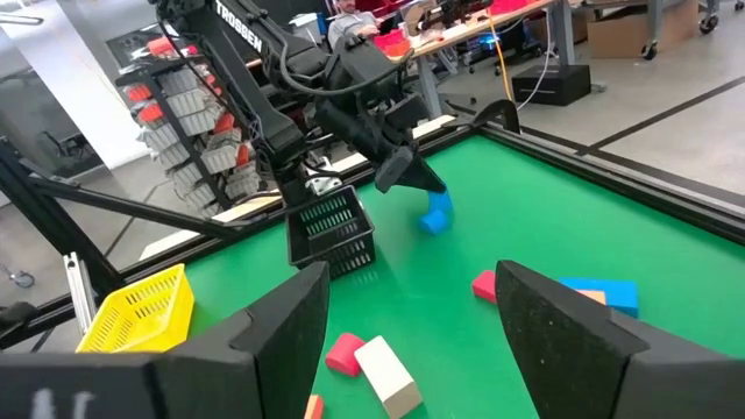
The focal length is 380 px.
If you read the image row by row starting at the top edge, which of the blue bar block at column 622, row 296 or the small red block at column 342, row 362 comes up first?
the blue bar block
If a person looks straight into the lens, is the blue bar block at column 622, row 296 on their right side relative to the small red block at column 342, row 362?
no
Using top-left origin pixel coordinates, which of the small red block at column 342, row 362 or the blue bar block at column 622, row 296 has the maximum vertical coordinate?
the small red block
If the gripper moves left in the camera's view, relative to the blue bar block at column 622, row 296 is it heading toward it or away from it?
away from it
